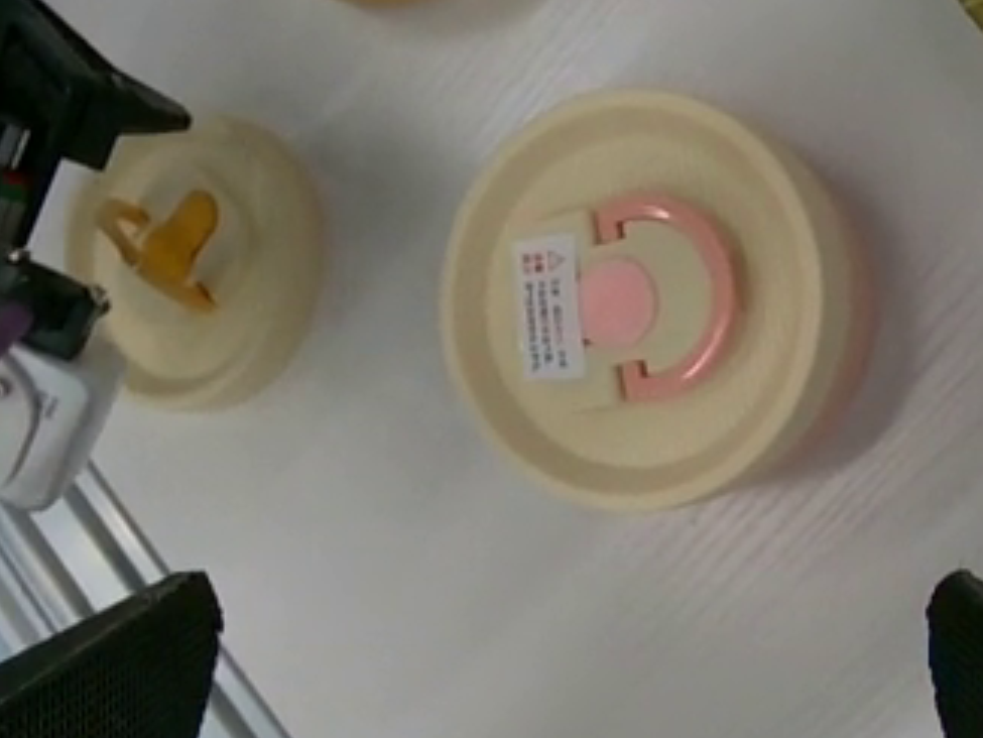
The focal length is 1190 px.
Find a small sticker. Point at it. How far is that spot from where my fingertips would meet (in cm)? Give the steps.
Where the fingertips would meet: pixel (566, 598), depth ≈ 14.9 cm
Small sticker: pixel (545, 261), depth ≈ 33.0 cm
Forward = object depth - fingertip depth = 33.0 - 14.9 = 18.1 cm
Right of the fingertips ≈ -1.0 cm
Down from the fingertips ≈ -6.9 cm
Total distance = √(forward² + right² + down²) = √(18.1² + (-1.0)² + (-6.9)²) = 19.4 cm
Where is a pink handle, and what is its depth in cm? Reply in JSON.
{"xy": [645, 207], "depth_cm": 31.7}
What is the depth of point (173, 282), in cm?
44.0
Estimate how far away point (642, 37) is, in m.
0.39
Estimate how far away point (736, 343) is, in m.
0.31
